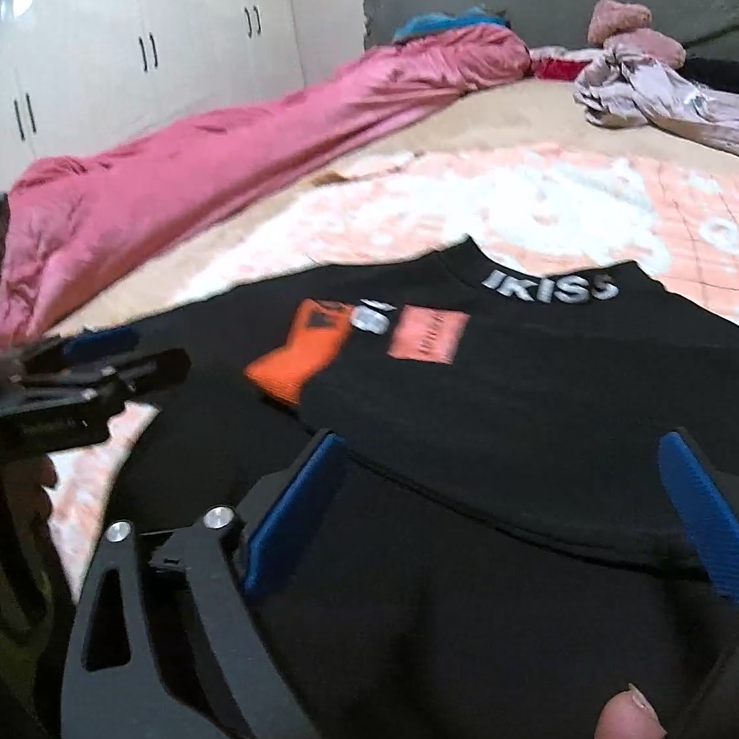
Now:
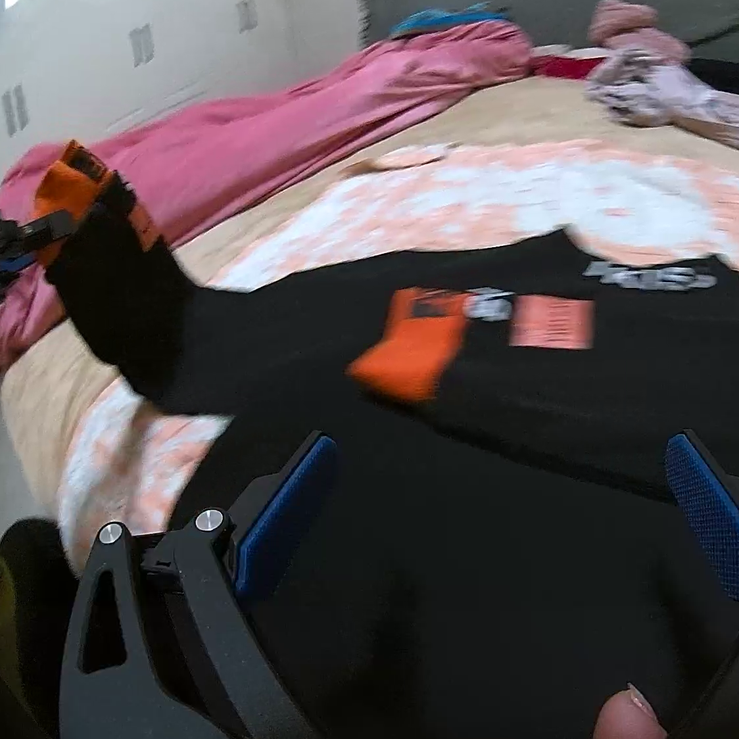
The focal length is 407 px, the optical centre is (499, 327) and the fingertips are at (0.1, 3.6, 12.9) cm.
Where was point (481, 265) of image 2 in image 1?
[380, 278]
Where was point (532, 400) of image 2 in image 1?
[379, 409]
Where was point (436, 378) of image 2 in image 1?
[306, 384]
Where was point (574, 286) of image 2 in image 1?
[465, 298]
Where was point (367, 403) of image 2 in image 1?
[264, 405]
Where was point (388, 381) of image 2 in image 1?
[273, 385]
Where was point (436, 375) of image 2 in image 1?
[306, 381]
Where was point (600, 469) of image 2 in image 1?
[419, 482]
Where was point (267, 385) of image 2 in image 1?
[188, 386]
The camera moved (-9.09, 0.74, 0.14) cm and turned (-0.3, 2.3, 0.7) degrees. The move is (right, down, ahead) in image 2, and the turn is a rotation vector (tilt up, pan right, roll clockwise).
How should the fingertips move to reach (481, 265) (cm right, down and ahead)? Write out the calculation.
Same point in image 1: (380, 278)
Lens distortion: small
Without the rotation = (380, 278) rotated by (0.3, -2.3, -0.7) degrees = (361, 277)
Disparity in x = 361 - 481 = -120 px
Pixels from centre = 361 - 499 = -138 px
Depth = (focal length * move right - pixels from centre * move ahead) / disparity = (407 * (-9.09) - (-138) * 0.14) / (-120) = (-3699.63 - (-19.32)) / (-120) = -3680.31 / (-120) = 30.7 cm
Right of the camera = (x - centre x) * depth / focal length = (481 - 499) * 30.7 / 407 = -1.4 cm
Down from the camera = (y - centre y) * depth / focal length = (265 - 327) * 30.7 / 407 = -4.7 cm
Offset = (right, down, depth) - fingertips = (-1.4, -4.7, 30.7) - (0.1, 3.6, 12.9) = (-1.5, -8.3, 17.8) cm
Is that point where the fingertips would close? no
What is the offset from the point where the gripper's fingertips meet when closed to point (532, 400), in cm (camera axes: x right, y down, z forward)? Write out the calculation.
Same point in image 1: (379, 409)
Lens distortion: small
Without the rotation = (379, 409) rotated by (0.3, -2.3, -0.7) degrees = (362, 409)
Disparity in x = 362 - 532 = -170 px
Pixels from centre = 362 - 499 = -137 px
Depth = (focal length * move right - pixels from centre * move ahead) / disparity = (407 * (-9.09) - (-137) * 0.14) / (-170) = (-3699.63 - (-19.18)) / (-170) = -3680.45 / (-170) = 21.6 cm
Right of the camera = (x - centre x) * depth / focal length = (532 - 499) * 21.6 / 407 = 1.8 cm
Down from the camera = (y - centre y) * depth / focal length = (400 - 327) * 21.6 / 407 = 3.9 cm
Offset = (right, down, depth) - fingertips = (1.8, 3.9, 21.6) - (0.1, 3.6, 12.9) = (1.7, 0.3, 8.7) cm
Is that point where the fingertips would close? no
